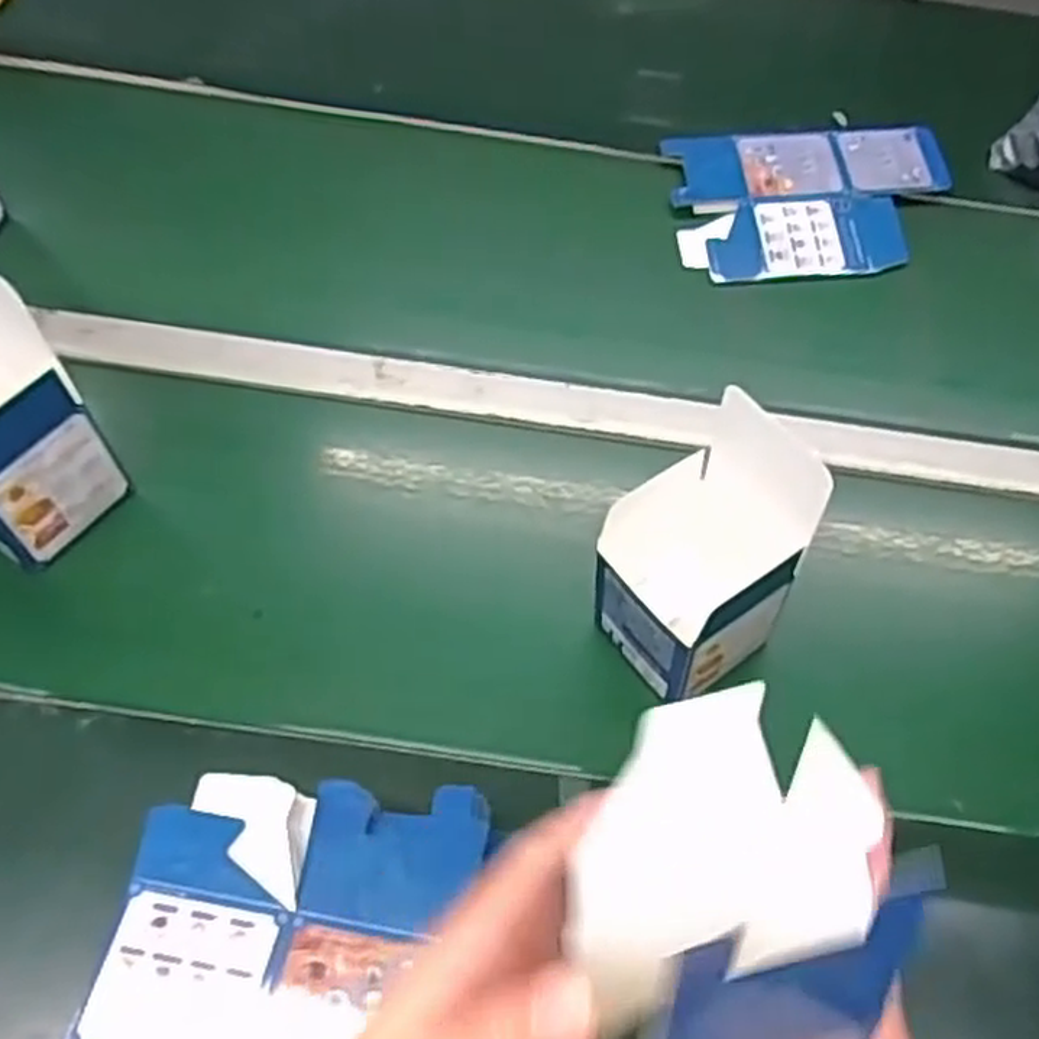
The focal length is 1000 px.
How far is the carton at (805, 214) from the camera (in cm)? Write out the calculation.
Opposite edges: (670, 201), (951, 186)
Actual span ≈ 23.4 cm
Span in pixels = √((951 − 670)² + (201 − 186)²) = 281 px
Depth = focal length × actual span / span in pixels = 1000 × 23.4 / 281 = 83.3 cm
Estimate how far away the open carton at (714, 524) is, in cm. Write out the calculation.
Opposite edges: (811, 447), (617, 649)
Actual span ≈ 16.1 cm
Span in pixels = √((811 − 617)² + (649 − 447)²) = 280 px
Depth = focal length × actual span / span in pixels = 1000 × 16.1 / 280 = 57.5 cm
